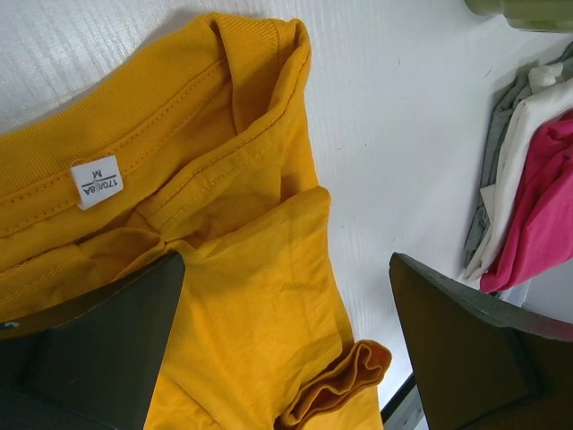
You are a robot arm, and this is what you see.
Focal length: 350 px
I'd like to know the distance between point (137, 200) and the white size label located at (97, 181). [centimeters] 1.6 cm.
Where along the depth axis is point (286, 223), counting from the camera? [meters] 0.171 m.
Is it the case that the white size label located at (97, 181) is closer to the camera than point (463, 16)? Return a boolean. True
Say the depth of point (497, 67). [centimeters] 29.6 cm.
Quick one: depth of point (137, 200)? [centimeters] 12.7 cm.
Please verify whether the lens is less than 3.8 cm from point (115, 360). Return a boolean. False
